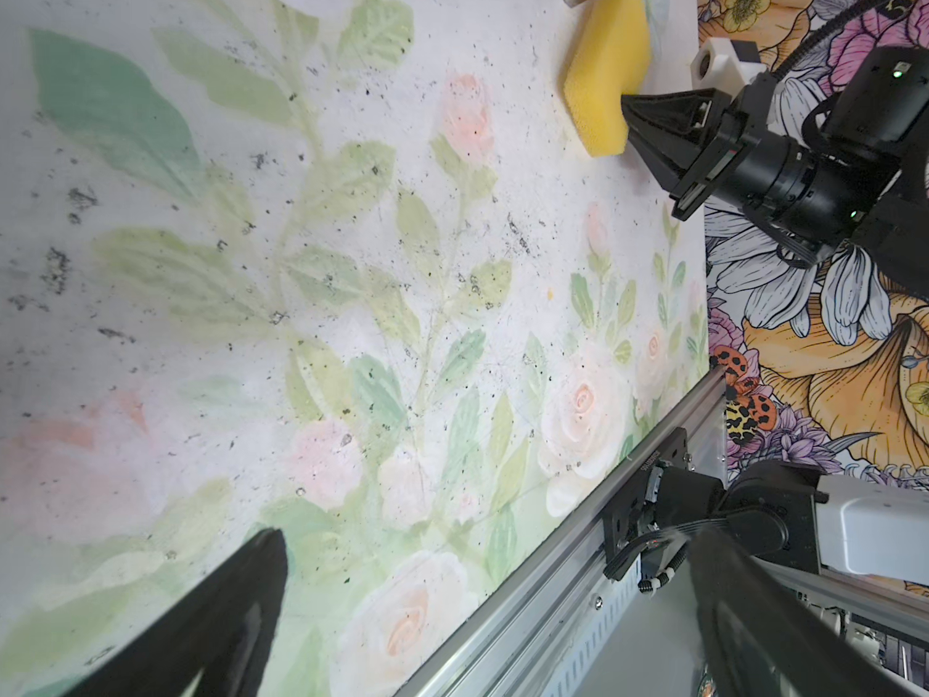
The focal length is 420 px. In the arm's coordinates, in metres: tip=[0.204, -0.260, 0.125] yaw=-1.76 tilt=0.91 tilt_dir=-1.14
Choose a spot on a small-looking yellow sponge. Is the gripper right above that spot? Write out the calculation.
Small-looking yellow sponge: pixel (609, 65)
Going straight down, the gripper lands at: (284, 451)
Error right in the image ≈ 0.224 m
Error up in the image ≈ 0.231 m
Image right, in the arm's axes = (cos(yaw), sin(yaw)) = (cos(-1.76), sin(-1.76)) = (-0.188, -0.982)
Image up, in the arm's axes = (-sin(yaw), cos(yaw)) = (0.982, -0.188)
Move = error right * image right + error up * image up = 0.224 * (-0.188, -0.982) + 0.231 * (0.982, -0.188) = (0.185, -0.263) m
Goal = tip + move = (0.204, -0.260) + (0.185, -0.263) = (0.389, -0.523) m
Length of the move = sqrt(0.185^2 + (-0.263)^2) = 0.322 m
Lined up (within 0.02 m)? 0.322 >= 0.02, so no
